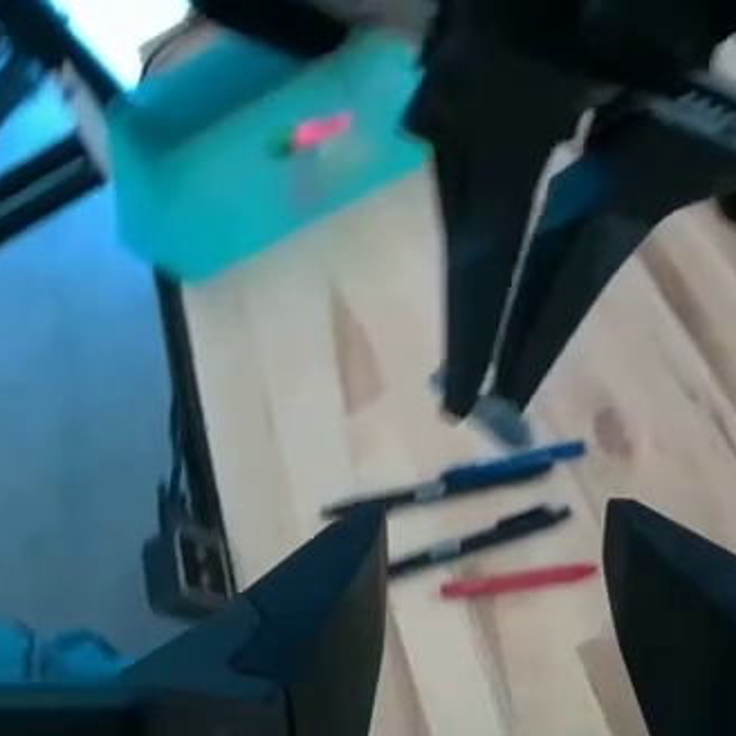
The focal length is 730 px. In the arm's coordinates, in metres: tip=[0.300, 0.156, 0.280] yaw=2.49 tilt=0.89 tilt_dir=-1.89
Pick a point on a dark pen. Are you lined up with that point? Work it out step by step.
Dark pen: pixel (535, 519)
Where the gripper would land, going straight down: (682, 699)
Gap right in the picture ≈ -0.065 m
Gap up in the picture ≈ 0.095 m
Picture right, in the arm's axes = (cos(yaw), sin(yaw)) = (cos(2.49), sin(2.49)) = (-0.795, 0.606)
Picture up, in the arm's axes = (-sin(yaw), cos(yaw)) = (-0.606, -0.795)
Move = gap right × picture right + gap up × picture up = -0.065 × (-0.795, 0.606) + 0.095 × (-0.606, -0.795) = (-0.006, -0.115) m
Target = tip + move = (0.300, 0.156) + (-0.006, -0.115) = (0.294, 0.041) m
Distance to move = √((-0.006)² + (-0.115)²) = 0.115 m
Lined up (within 0.02 m)? 0.115 ≥ 0.02, so no
